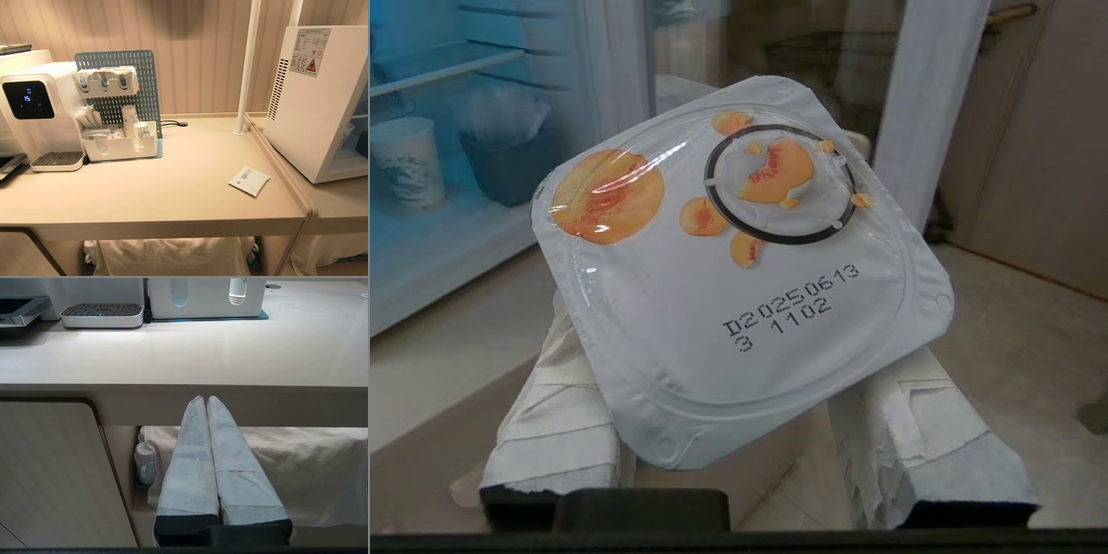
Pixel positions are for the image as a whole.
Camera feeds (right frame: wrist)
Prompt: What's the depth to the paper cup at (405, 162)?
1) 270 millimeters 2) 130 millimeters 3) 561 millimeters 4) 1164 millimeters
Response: 3)

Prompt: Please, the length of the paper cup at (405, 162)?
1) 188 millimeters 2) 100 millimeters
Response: 2)

